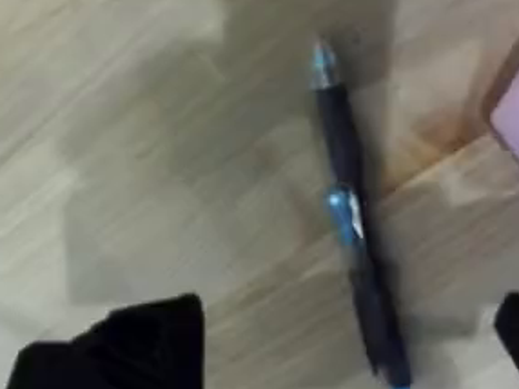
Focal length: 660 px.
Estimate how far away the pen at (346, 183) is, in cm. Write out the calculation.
True span ≈ 13.8 cm
Endpoints: (317, 45), (389, 384)
Span in pixels = √((389 − 317)² + (384 − 45)²) = 347 px
Distance from the camera = focal length × true span / span in pixels = 660 × 13.8 / 347 = 26.2 cm
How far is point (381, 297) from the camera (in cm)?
26.1
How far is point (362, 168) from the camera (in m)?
0.25
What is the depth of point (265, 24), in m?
0.23
